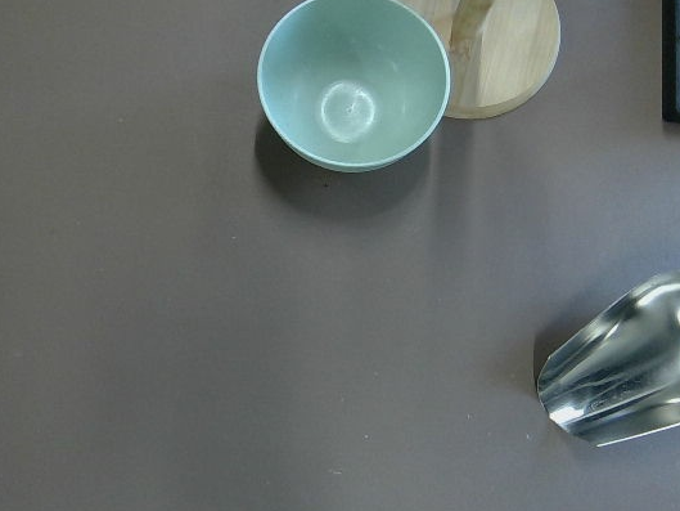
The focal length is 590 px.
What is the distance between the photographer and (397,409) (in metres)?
0.43

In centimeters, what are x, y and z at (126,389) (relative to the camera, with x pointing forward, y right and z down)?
(42.2, -15.4, 9.6)

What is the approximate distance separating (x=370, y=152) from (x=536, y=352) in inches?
7.57

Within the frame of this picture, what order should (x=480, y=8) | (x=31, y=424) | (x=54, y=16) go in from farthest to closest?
(x=54, y=16), (x=480, y=8), (x=31, y=424)

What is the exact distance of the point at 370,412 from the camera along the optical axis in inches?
16.82

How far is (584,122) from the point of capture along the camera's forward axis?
18.89 inches

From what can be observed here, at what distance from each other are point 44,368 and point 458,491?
309 millimetres

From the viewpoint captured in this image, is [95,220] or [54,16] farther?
[54,16]

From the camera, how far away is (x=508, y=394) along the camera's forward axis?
43.4cm

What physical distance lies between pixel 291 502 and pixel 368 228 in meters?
0.21

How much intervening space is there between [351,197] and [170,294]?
0.509 feet

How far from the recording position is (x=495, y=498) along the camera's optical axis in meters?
0.42

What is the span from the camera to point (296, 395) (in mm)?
427

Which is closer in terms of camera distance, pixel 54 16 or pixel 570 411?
pixel 570 411

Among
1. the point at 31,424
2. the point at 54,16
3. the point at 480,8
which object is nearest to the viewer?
the point at 31,424

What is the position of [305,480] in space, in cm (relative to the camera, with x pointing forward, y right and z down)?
(41.6, -2.5, 15.9)

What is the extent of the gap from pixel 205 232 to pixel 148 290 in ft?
0.20

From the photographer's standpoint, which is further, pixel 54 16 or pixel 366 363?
pixel 54 16

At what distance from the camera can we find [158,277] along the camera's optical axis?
0.44 meters

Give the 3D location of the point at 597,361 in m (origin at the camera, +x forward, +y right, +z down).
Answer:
(0.419, 0.179, 0.074)

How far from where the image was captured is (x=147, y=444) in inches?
16.34

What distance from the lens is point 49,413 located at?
41.6cm
